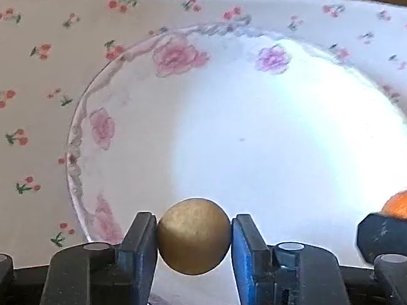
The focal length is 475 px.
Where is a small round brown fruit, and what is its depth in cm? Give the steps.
Pixel: (192, 236)
Opposite edges: (193, 198), (193, 275)
Size in the image = 275 - 198 = 77 px
Physical size: about 2.4 cm
Distance from the camera = focal length * physical size / size in the image = 475 * 2.4 / 77 = 14.8 cm
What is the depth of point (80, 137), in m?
0.21
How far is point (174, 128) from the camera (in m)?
0.26
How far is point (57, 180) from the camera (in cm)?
23.1
